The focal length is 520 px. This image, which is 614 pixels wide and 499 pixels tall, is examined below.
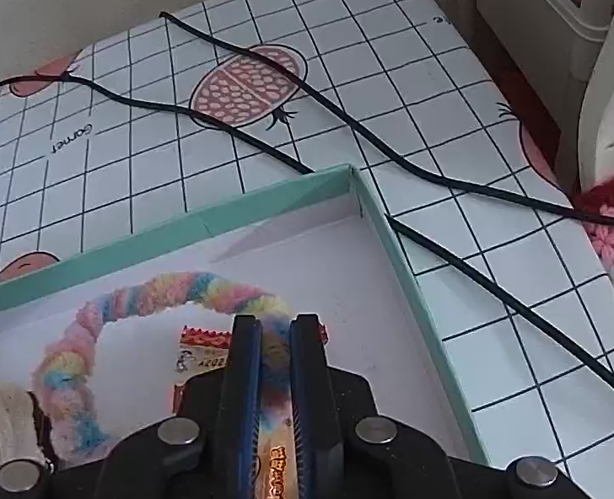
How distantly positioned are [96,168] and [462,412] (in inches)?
8.97

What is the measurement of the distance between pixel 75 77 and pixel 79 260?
0.182m

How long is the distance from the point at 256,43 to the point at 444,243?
0.176 metres

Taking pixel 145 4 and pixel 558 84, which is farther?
pixel 145 4

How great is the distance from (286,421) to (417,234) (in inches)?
4.18

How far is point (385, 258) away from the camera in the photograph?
0.676 ft

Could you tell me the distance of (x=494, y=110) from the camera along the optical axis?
0.234 metres

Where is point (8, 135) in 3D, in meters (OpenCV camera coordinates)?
(-0.207, -0.076, 0.311)

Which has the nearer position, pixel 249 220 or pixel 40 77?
pixel 249 220

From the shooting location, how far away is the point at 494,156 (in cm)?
22.0

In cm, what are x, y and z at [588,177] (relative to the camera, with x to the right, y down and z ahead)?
(12.0, -2.8, 19.7)

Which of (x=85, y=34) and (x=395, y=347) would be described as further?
(x=85, y=34)

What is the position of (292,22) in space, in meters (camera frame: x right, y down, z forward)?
(-0.008, -0.141, 0.301)

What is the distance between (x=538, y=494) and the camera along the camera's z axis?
0.220 feet

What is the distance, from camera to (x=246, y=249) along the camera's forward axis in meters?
0.218

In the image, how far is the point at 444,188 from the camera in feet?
0.717

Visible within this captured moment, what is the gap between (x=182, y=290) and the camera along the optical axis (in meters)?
0.148

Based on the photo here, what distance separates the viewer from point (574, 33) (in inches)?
9.58

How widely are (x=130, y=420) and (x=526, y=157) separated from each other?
201mm

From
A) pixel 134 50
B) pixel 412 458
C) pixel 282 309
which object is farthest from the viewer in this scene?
pixel 134 50

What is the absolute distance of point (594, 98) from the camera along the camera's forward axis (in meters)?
0.173

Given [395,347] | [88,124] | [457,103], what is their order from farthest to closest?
[88,124] → [457,103] → [395,347]

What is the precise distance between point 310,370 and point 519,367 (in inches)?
4.25
